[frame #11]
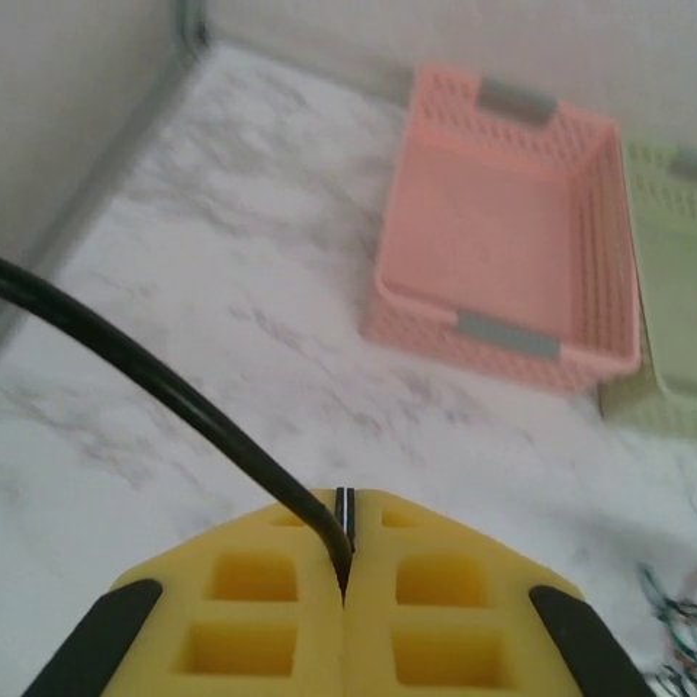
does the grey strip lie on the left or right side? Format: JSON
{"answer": "right"}
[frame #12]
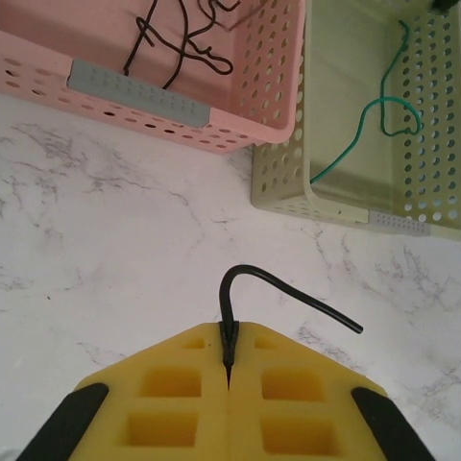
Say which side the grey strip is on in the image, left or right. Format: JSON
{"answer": "left"}
